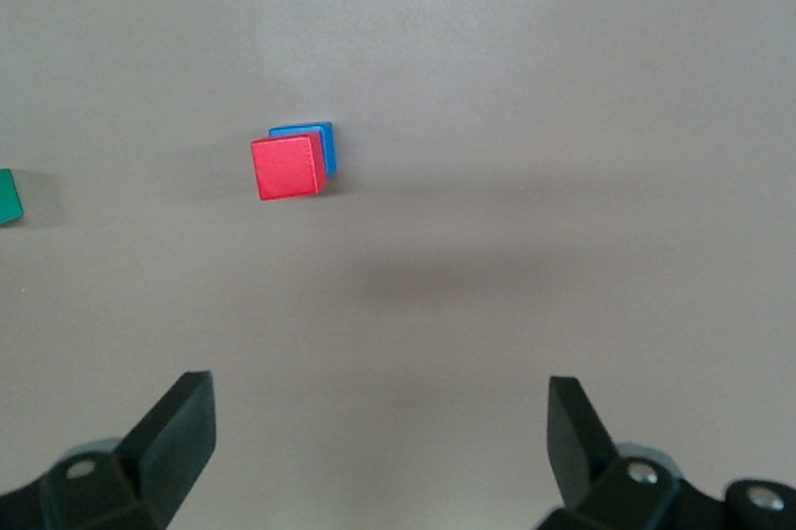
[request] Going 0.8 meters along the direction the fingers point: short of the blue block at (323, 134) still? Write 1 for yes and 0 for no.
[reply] 0
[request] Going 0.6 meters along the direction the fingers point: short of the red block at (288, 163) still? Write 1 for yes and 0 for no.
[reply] 0
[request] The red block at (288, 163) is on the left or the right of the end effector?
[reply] left
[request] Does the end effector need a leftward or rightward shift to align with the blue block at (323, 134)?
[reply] left
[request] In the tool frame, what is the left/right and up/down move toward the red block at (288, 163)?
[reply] left 0.094 meters, up 0.040 meters
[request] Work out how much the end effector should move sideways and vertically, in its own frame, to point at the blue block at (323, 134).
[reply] left 0.075 meters, up 0.061 meters
